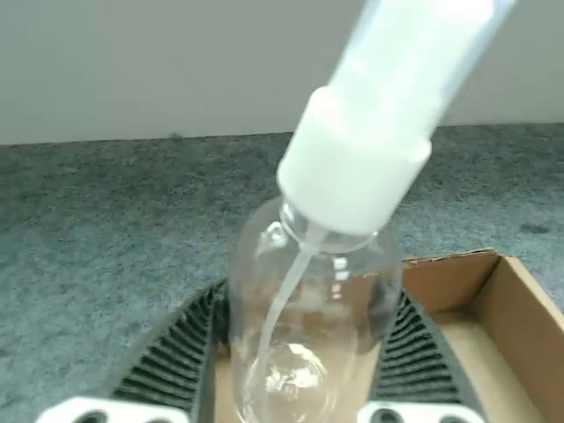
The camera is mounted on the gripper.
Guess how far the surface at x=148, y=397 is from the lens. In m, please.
approx. 0.075 metres
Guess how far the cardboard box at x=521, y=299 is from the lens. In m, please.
approx. 0.178 metres
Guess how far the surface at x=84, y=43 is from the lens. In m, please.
approx. 0.279 metres
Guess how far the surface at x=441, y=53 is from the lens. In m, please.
approx. 0.058 metres
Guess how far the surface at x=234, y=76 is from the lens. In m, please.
approx. 0.305 metres
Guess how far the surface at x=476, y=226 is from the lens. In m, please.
approx. 0.260 metres
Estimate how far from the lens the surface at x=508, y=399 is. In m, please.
approx. 0.176 metres
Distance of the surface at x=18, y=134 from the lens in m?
approx. 0.317 metres
